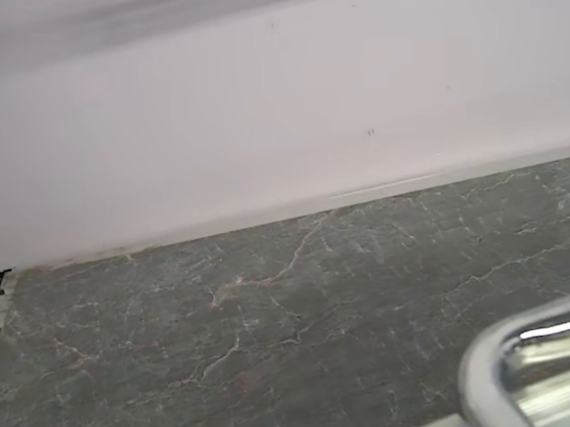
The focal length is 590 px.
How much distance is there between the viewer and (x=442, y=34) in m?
0.486

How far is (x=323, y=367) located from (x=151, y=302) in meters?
0.168

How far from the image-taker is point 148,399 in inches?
16.75

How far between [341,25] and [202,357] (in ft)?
0.870

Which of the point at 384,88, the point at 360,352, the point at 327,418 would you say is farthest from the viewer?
the point at 384,88

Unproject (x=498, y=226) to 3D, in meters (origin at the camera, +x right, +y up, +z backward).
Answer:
(0.172, -0.011, -0.475)

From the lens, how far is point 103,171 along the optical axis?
533 millimetres

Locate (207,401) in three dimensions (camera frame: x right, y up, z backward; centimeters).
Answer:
(-5.5, -12.7, -41.3)

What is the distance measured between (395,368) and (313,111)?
0.726 feet

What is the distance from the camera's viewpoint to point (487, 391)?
106mm

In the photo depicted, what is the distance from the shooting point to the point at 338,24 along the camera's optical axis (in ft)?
1.564

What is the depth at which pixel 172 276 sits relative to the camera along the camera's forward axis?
0.516 meters

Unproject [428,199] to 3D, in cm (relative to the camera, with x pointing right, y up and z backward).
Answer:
(12.5, 1.0, -51.6)

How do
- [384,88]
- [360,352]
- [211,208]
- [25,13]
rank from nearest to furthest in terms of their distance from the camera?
[360,352]
[25,13]
[384,88]
[211,208]

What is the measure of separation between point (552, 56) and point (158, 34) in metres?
0.321

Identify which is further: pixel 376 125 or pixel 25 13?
pixel 376 125

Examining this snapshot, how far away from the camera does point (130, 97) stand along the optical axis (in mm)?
497

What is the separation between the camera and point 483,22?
48.3 cm

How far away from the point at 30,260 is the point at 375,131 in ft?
1.157

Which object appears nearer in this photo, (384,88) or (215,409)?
(215,409)

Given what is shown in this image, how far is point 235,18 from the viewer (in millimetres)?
469

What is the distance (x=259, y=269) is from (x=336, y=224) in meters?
0.078

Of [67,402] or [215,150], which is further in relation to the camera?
[215,150]
